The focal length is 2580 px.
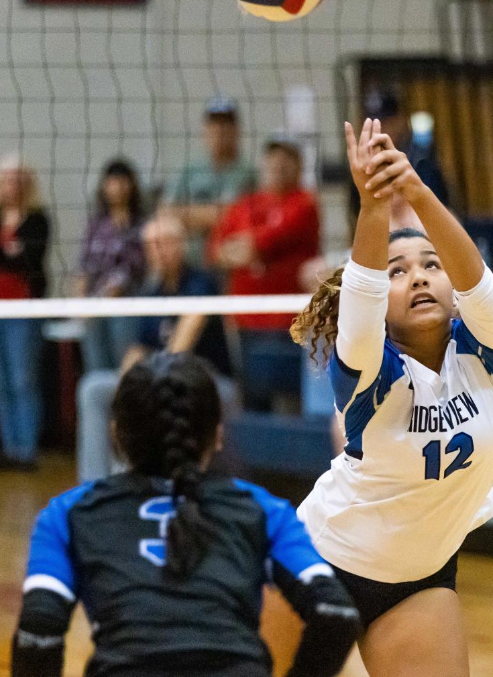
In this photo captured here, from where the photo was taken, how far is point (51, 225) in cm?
1805

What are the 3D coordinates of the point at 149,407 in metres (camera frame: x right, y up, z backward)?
(-0.17, -0.12, -4.63)

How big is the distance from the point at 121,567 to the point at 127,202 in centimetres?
1060

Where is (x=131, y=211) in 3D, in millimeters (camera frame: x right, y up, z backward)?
(-662, 734, -14937)

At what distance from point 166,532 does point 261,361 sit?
33.8 feet

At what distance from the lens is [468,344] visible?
5440 millimetres

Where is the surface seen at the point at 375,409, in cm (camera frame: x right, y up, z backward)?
(26, -15, -527)

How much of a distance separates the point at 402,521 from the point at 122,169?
967 centimetres

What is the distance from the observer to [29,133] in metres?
19.9

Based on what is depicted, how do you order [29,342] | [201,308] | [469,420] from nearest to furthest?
[469,420], [201,308], [29,342]

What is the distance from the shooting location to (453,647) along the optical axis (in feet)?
17.4

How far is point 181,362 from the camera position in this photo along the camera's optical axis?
4.80 meters

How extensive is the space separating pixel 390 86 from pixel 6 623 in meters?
7.44

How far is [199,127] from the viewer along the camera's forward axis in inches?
782

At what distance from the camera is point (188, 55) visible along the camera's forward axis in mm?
20156

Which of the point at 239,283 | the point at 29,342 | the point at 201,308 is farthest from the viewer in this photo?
the point at 29,342

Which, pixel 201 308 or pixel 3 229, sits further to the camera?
pixel 3 229

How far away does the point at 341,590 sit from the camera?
454 cm

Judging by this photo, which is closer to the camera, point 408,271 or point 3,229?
point 408,271

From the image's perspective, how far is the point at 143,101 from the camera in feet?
65.2

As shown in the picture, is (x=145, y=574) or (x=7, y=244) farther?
(x=7, y=244)

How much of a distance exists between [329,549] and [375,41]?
14469 millimetres

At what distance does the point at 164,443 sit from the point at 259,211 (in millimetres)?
9296
